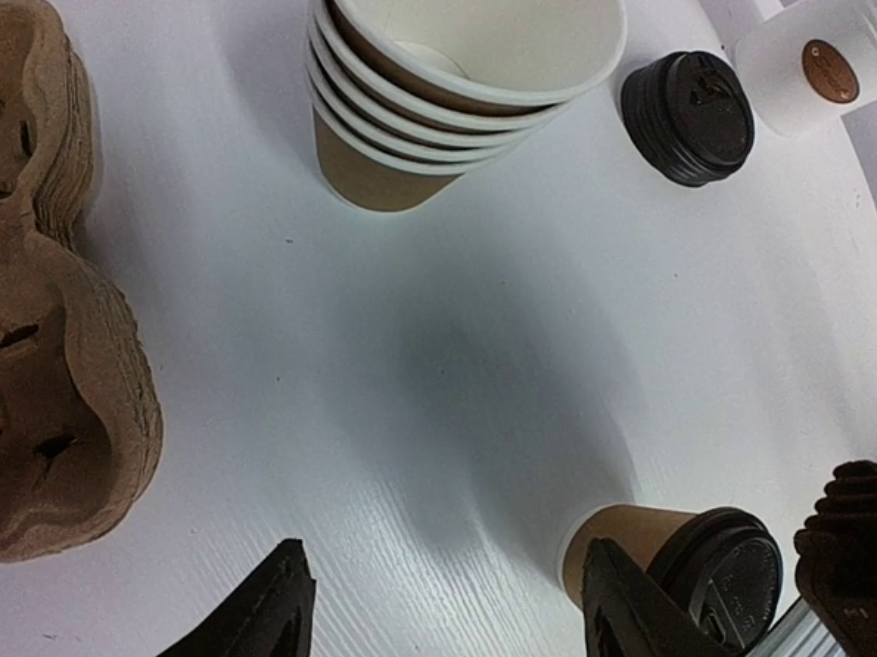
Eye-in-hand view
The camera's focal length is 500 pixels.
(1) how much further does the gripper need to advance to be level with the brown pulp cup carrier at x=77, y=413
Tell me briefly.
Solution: Close to 59 millimetres.
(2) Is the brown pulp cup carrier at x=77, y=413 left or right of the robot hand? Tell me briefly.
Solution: Left, that's it.
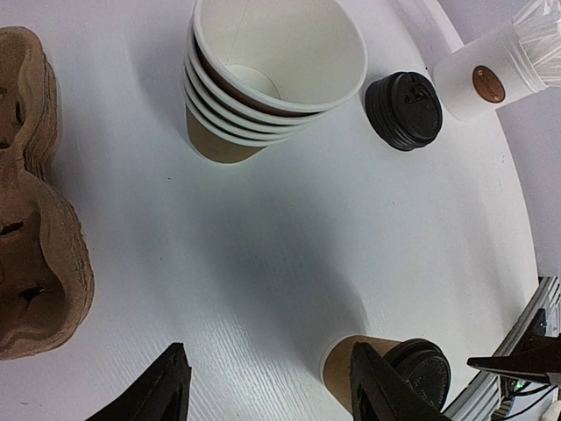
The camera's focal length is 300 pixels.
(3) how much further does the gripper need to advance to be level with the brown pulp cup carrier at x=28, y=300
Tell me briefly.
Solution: Close to 42 millimetres.
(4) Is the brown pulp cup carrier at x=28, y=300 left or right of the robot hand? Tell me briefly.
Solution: Left, that's it.
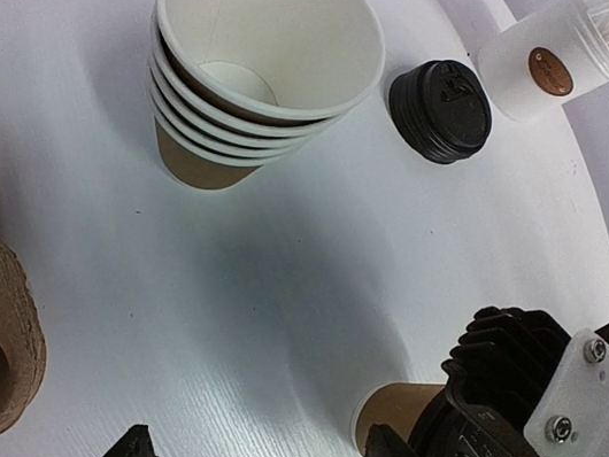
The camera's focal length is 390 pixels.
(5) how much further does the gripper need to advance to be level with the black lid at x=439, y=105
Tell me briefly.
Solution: Close to 242 millimetres.
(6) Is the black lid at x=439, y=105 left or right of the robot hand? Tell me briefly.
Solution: Right, that's it.
